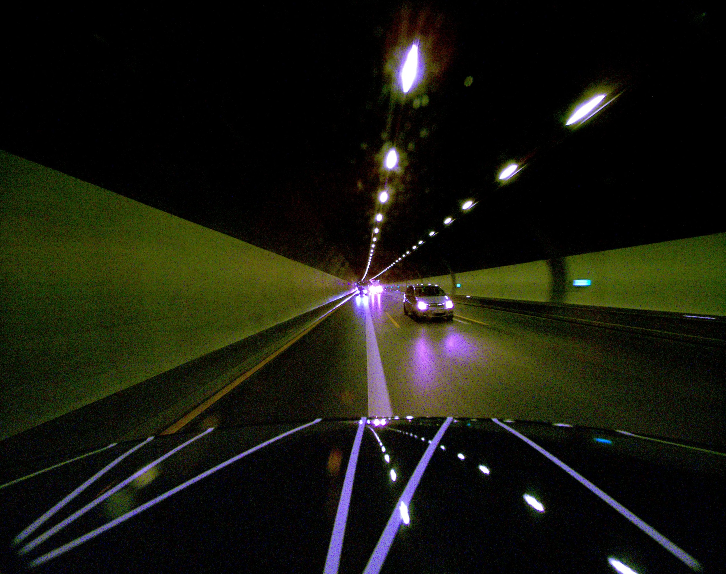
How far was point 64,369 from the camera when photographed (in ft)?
10.6

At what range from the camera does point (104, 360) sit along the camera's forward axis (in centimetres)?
374

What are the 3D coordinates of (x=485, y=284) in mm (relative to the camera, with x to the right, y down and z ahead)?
(12994, -545, 27402)

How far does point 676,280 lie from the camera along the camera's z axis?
10.6m

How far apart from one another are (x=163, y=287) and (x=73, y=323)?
1.63 m

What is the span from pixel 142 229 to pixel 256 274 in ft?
15.7

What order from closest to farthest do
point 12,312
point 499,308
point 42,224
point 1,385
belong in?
point 1,385 → point 12,312 → point 42,224 → point 499,308

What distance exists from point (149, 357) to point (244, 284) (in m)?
4.15

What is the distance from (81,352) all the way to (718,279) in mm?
17774

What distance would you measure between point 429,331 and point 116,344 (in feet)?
26.1

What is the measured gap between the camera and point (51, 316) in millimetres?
3210

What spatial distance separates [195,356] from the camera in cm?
549

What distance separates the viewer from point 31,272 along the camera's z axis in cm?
303

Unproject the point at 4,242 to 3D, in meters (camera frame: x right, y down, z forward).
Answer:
(-3.94, -0.51, 2.79)

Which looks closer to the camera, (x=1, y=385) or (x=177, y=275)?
(x=1, y=385)

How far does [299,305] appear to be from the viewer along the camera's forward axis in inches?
581

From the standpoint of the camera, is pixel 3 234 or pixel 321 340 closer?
pixel 3 234

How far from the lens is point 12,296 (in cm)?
287

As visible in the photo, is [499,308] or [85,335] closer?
[85,335]

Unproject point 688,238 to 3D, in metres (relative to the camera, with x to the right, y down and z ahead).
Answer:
(12.58, -2.01, 9.91)

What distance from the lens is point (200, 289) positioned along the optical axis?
6.16 meters

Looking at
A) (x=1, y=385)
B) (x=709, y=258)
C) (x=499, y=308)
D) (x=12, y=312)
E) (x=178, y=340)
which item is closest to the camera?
(x=1, y=385)

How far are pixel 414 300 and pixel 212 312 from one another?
877cm
